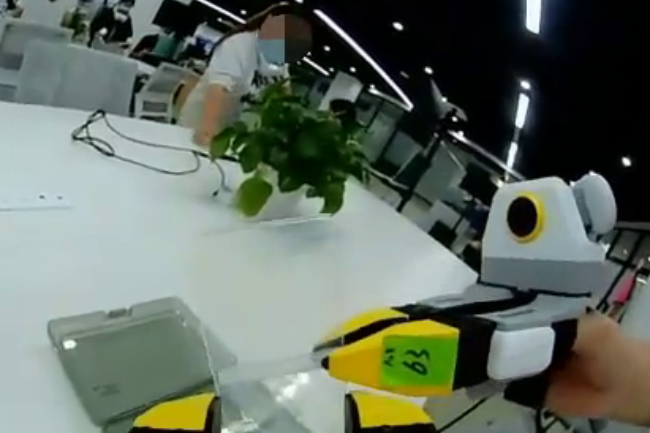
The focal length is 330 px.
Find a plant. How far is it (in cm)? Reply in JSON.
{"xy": [291, 139], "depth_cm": 64.8}
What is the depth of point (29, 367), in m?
0.228
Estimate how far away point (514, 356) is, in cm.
10.1
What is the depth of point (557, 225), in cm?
12.9
